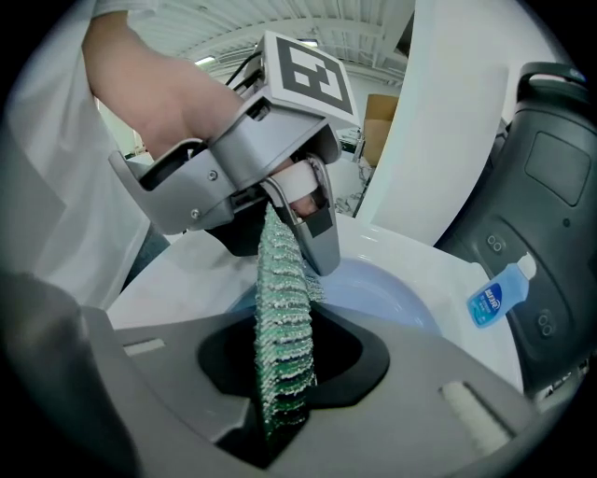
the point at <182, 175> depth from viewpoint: 64 mm
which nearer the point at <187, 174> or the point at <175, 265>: the point at <187, 174>
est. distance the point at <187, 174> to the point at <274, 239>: 65 mm
